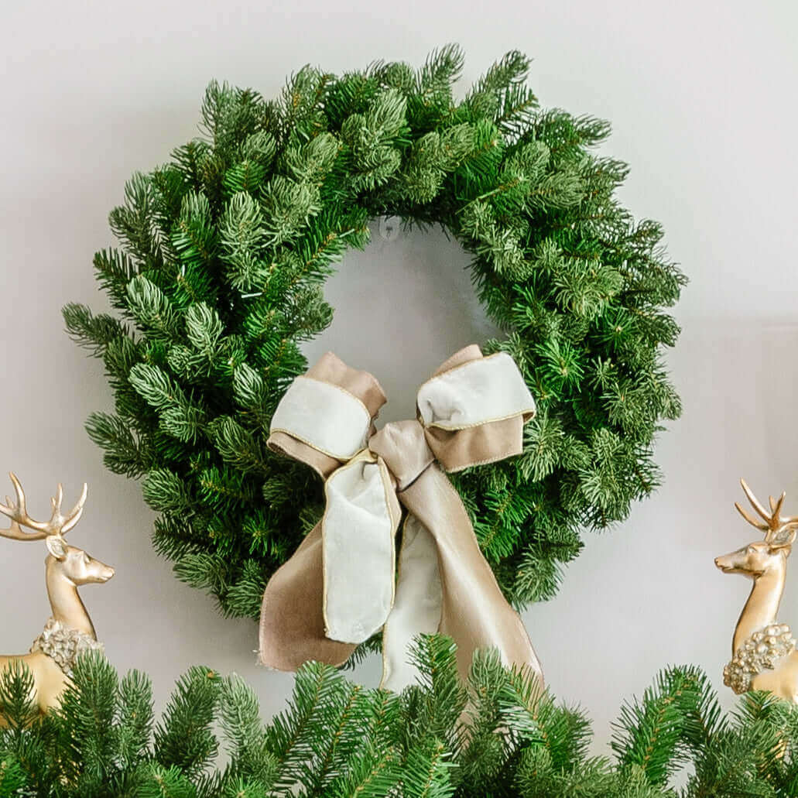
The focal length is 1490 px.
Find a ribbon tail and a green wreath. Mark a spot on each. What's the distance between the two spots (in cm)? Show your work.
Ribbon tail: at (467, 580), depth ≈ 141.7 cm
Green wreath: at (279, 256), depth ≈ 145.7 cm
Gap in the image plane ≈ 36.0 cm
Depth gap = 145.7 - 141.7 = 4.0 cm
Total distance = √(gap in the image plane² + depth gap²) = √(36.0² + 4.0²) = 36.2 cm
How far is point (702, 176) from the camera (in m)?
1.590
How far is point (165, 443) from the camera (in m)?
1.469
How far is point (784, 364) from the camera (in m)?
1.570
